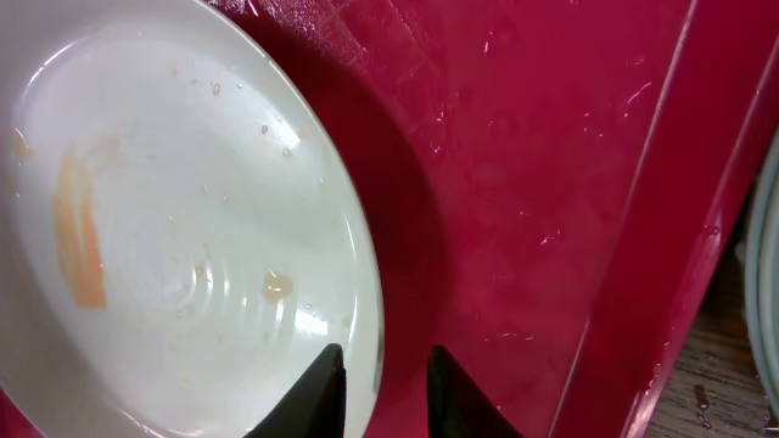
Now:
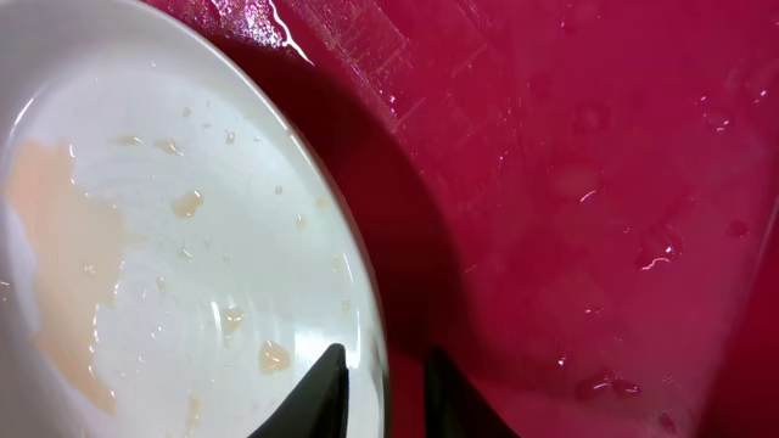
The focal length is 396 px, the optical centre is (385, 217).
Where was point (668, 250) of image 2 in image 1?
[558, 231]
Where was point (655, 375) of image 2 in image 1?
[543, 326]
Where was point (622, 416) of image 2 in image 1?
[518, 358]
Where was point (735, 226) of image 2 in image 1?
[603, 215]
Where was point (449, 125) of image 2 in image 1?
[395, 123]
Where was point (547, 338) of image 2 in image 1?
[465, 297]
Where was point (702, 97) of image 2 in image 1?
[584, 115]
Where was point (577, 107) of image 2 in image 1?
[494, 115]
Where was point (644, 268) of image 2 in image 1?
[538, 244]
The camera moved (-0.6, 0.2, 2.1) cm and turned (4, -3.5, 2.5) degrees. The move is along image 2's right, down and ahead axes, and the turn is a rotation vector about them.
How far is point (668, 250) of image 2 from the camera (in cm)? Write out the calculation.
In image 1: (558, 231)
Lens distortion: small
With the camera's turn undone = (558, 231) rotated by (-4, 3.5, -2.5) degrees = (590, 251)
Disparity in x = 590 - 668 = -78 px
Pixels from centre = 590 - 385 = 205 px
Depth = (focal length * move right - pixels from centre * move ahead) / disparity = (396 * (-0.6) - 205 * 2.1) / (-78) = (-237.6 - 430.5) / (-78) = -668.1 / (-78) = 8.6 cm
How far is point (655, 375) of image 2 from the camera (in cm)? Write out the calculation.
In image 1: (543, 326)
Lens distortion: small
With the camera's turn undone = (543, 326) rotated by (-4, 3.5, -2.5) degrees = (581, 352)
Disparity in x = 581 - 655 = -74 px
Pixels from centre = 581 - 385 = 196 px
Depth = (focal length * move right - pixels from centre * move ahead) / disparity = (396 * (-0.6) - 196 * 2.1) / (-74) = (-237.6 - 411.6) / (-74) = -649.2 / (-74) = 8.8 cm
